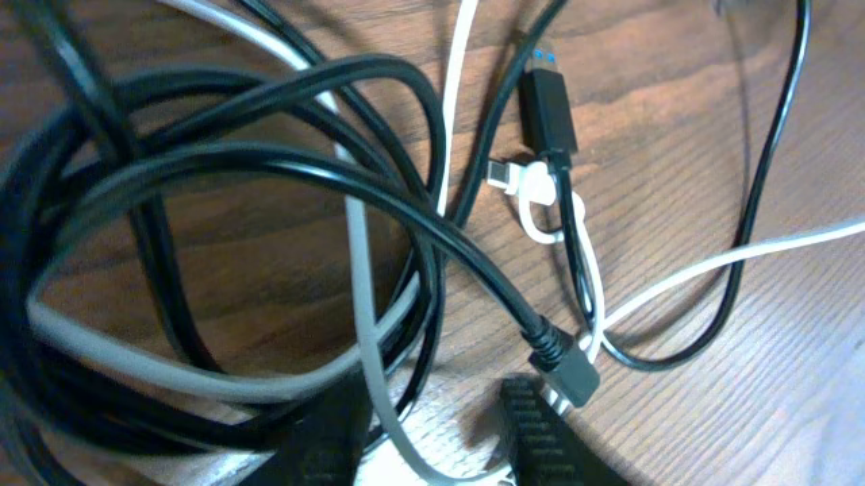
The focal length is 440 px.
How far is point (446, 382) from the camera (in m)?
0.13
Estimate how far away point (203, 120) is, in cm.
7.8
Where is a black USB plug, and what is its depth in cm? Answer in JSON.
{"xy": [545, 105], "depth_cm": 14.0}
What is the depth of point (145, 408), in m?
0.08
